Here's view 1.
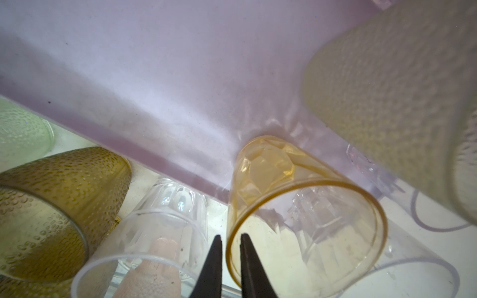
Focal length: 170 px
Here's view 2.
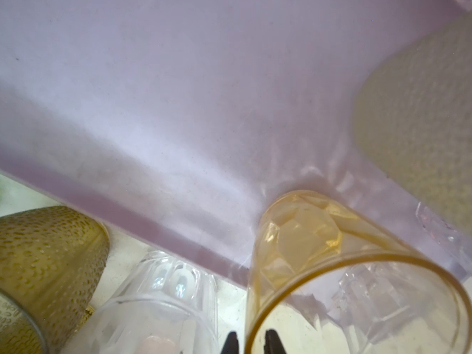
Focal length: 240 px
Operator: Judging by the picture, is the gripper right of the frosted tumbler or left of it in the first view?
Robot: right
